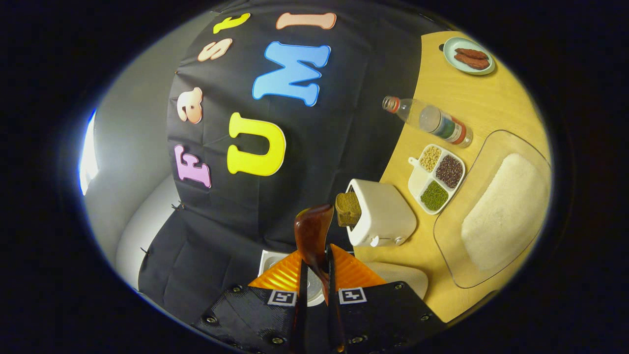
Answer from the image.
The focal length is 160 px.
[request] Who's farther from the camera here, point (350, 280) or point (315, 272)? Answer in a sentence.
[reply] Of point (350, 280) and point (315, 272), the more distant from the viewpoint is point (315, 272).
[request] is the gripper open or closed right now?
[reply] It looks closed, or nearly so, around a dark reddish-brown object.
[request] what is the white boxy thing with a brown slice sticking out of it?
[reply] It's a toaster with what looks like bread in it.
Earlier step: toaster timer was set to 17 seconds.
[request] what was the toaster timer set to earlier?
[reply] It was set to 17 seconds.
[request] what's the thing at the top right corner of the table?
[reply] plate with reddish-brown sausage-like items
[request] Compare the depth of point (306, 250) and point (373, 285). Which is farther? Answer in a sentence.
[reply] Between point (306, 250) and point (373, 285), the one lying at greater depth is point (306, 250).
